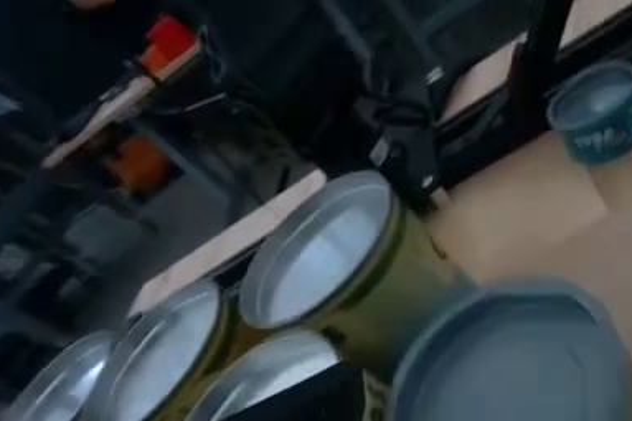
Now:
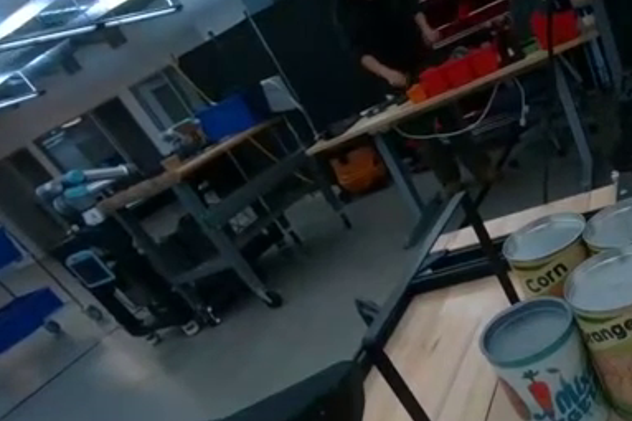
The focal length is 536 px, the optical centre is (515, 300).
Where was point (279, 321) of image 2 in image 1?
hidden
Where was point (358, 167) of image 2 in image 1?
[138, 159]
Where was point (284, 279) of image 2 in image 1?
[95, 316]
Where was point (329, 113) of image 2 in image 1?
[65, 104]
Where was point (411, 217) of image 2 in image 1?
[217, 202]
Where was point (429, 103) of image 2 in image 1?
[174, 67]
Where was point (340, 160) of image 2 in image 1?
[113, 156]
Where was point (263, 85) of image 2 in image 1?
out of view
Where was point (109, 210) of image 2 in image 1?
out of view
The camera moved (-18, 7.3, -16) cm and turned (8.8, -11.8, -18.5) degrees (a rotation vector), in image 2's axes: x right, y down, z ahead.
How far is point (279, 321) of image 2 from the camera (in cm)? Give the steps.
Match in image 1: hidden, so can't triangulate
Estimated depth ≈ 334.3 cm
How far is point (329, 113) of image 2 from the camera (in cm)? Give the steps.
Match in image 1: (65, 104)
Lens distortion: too large to triangulate
Estimated depth ≈ 387.5 cm
